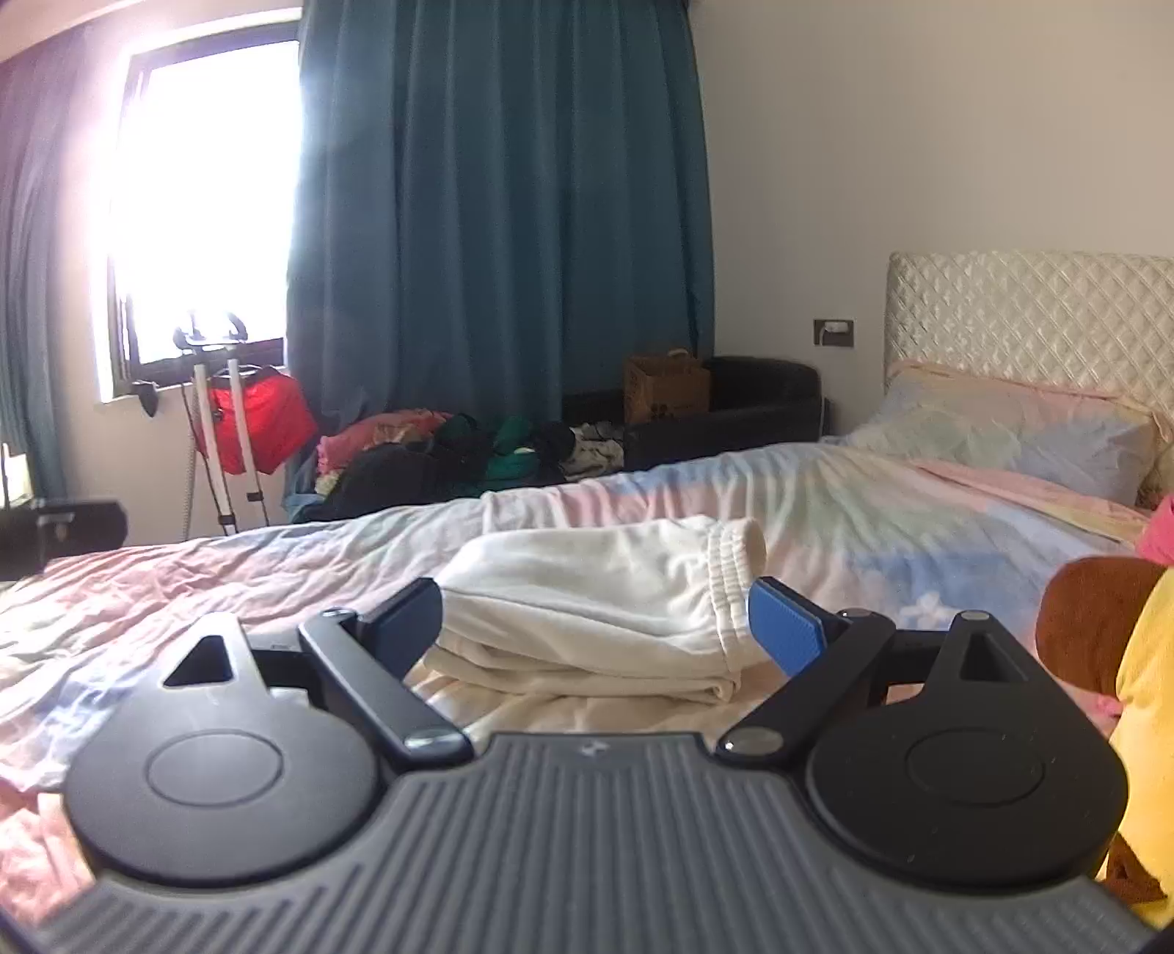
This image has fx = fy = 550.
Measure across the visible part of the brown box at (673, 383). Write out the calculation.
True size ≈ 31.6 cm
Endpoints: (623, 392), (710, 377)
Size in the image = √((710 − 623)² + (392 − 377)²) = 88 px
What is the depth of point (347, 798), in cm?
4.4
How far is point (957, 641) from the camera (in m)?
0.073
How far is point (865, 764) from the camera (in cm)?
4.9
